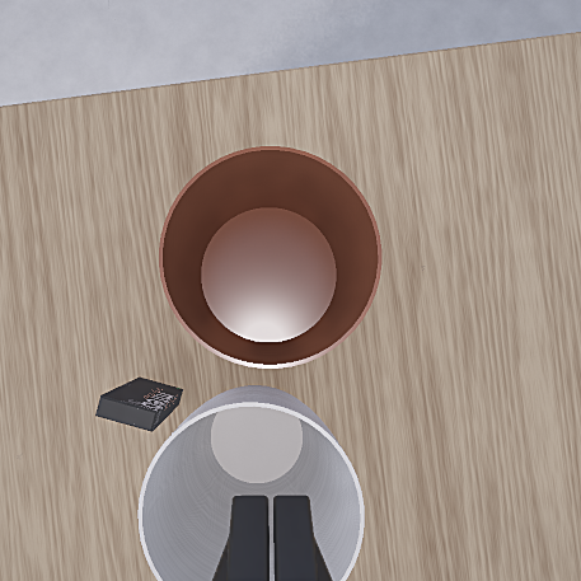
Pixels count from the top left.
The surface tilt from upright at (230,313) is 90°.
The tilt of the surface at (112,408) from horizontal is 1°.
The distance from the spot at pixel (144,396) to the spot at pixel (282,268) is 91 millimeters.
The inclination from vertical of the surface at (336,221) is 4°.
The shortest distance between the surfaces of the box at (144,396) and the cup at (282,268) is 32 millimeters.
